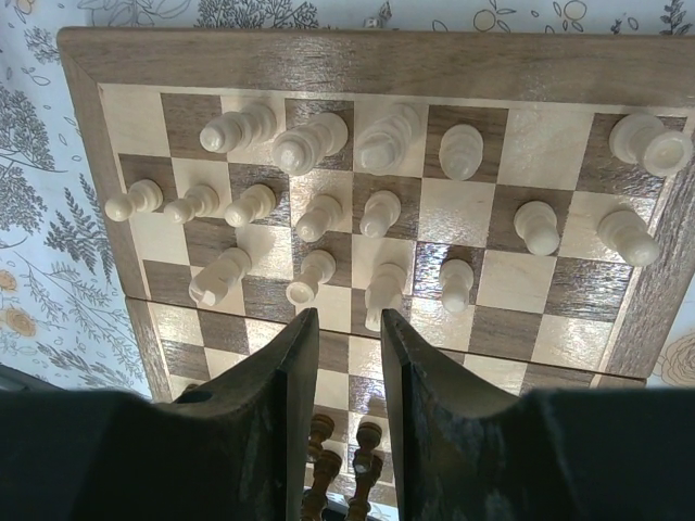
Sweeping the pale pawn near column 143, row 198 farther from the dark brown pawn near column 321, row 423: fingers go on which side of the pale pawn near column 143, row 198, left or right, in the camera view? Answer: right
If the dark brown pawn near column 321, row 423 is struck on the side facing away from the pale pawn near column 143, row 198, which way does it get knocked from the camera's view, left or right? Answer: left
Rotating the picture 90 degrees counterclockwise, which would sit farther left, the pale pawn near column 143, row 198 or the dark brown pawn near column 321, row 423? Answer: the pale pawn
